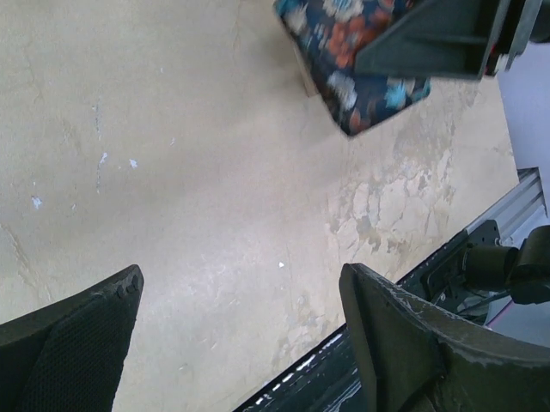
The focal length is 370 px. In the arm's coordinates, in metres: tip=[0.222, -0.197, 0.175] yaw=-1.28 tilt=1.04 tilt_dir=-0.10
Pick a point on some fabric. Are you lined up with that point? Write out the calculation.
Fabric: at (331, 26)
Spot straight below the gripper: (140, 257)
Error right in the picture ~ 0.080 m
Error up in the picture ~ 0.150 m
Picture right, in the arm's axes = (cos(yaw), sin(yaw)) = (cos(-1.28), sin(-1.28)) = (0.287, -0.958)
Picture up, in the arm's axes = (-sin(yaw), cos(yaw)) = (0.958, 0.287)
Move = error right * picture right + error up * picture up = 0.080 * (0.287, -0.958) + 0.150 * (0.958, 0.287) = (0.167, -0.034) m
Target = tip + move = (0.222, -0.197) + (0.167, -0.034) = (0.389, -0.231) m
Distance to move = sqrt(0.167**2 + (-0.034)**2) = 0.170 m
Lined up (within 0.02 m)? 0.170 >= 0.02, so no
